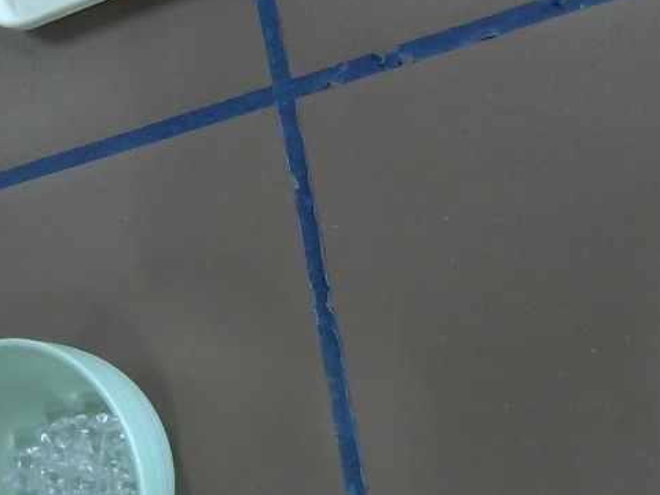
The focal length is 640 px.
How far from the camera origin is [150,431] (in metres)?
0.282

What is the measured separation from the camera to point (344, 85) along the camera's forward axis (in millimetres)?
296

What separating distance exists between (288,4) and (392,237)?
4.96 inches

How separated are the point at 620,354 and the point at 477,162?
0.097 meters

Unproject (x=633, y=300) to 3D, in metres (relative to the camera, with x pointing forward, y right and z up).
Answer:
(0.251, 0.121, -0.021)

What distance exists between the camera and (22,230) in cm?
35.9

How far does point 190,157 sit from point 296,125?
0.195 feet

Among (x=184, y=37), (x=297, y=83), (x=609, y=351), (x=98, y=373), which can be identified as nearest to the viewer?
(x=609, y=351)

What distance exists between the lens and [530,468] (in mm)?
263

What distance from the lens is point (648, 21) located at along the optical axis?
0.252m

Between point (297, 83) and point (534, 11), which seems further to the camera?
point (297, 83)

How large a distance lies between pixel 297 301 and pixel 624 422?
0.148 m

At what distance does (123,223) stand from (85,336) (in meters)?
0.063

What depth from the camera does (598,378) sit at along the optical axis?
25.5cm

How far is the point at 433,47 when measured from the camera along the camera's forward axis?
0.926 feet

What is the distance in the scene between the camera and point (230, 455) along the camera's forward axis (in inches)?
12.18

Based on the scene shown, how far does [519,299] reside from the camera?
0.266m

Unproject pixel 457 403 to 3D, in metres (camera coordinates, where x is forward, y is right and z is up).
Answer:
(0.274, 0.055, -0.067)

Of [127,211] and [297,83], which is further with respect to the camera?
[127,211]

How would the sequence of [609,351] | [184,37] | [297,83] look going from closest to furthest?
1. [609,351]
2. [297,83]
3. [184,37]

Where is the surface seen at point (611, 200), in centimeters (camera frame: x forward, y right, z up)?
(25.5, 11.5, 1.9)

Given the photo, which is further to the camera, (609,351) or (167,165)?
(167,165)

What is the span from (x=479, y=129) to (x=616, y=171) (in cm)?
5.9
